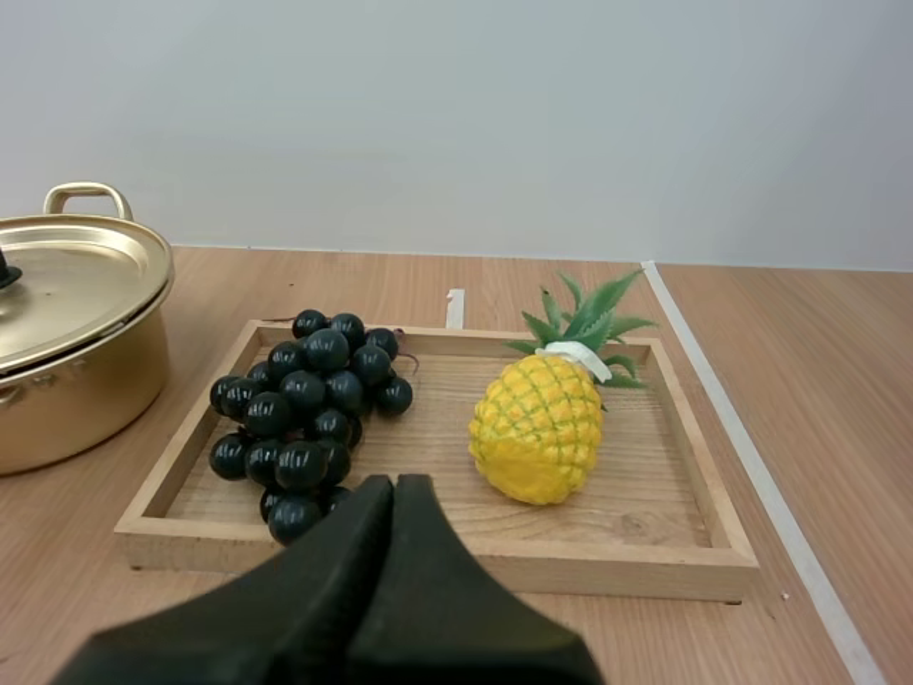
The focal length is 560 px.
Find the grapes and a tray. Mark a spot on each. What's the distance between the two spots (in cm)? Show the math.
Grapes: pixel (307, 407), depth ~ 24.9 cm
Tray: pixel (485, 527), depth ~ 24.6 cm
Gap across the image ~ 9.6 cm
Depth gap = 24.9 - 24.6 = 0.3 cm
Total distance = sqrt(gap across the image**2 + depth gap**2) = sqrt(9.6**2 + 0.3**2) = 9.6 cm
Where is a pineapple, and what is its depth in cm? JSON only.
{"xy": [541, 430], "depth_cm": 22.6}
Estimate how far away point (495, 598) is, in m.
0.065
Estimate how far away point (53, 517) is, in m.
0.254
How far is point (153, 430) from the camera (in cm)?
30.3
